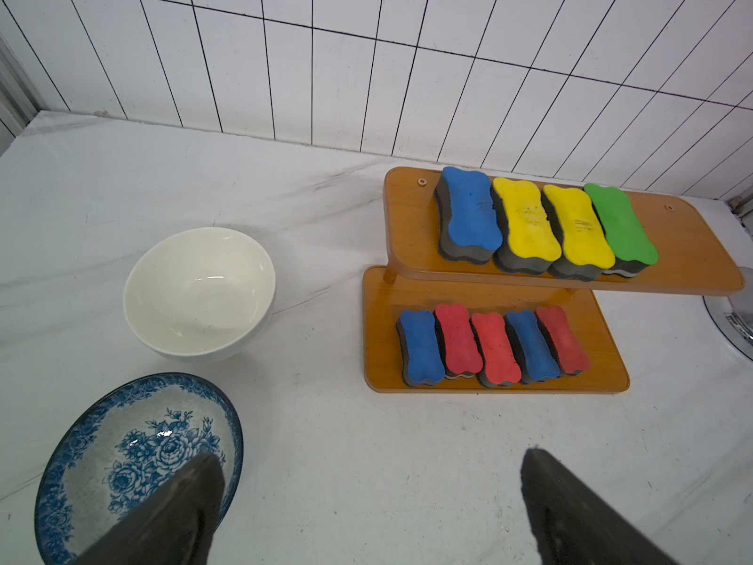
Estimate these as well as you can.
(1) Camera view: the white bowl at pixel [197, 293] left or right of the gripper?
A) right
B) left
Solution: B
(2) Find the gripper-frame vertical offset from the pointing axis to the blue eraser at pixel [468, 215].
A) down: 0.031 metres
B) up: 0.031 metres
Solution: B
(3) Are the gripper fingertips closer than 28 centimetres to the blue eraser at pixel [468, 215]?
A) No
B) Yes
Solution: B
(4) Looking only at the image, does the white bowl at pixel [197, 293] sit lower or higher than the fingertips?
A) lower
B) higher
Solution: B
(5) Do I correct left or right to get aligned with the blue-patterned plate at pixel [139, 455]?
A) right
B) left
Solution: B
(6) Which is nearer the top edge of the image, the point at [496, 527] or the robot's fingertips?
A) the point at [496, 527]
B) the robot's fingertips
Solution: B
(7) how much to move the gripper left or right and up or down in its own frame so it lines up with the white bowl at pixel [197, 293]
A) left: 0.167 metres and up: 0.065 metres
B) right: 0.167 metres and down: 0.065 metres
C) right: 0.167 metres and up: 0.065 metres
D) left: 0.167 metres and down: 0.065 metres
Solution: D
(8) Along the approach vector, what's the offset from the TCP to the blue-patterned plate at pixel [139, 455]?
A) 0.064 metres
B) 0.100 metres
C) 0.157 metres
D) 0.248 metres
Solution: B
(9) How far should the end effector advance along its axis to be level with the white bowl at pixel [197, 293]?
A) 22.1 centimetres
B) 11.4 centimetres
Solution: A
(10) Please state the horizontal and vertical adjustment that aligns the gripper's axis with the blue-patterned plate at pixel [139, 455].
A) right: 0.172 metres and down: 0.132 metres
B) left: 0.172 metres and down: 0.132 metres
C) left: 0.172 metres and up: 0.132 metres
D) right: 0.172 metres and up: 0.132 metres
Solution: B
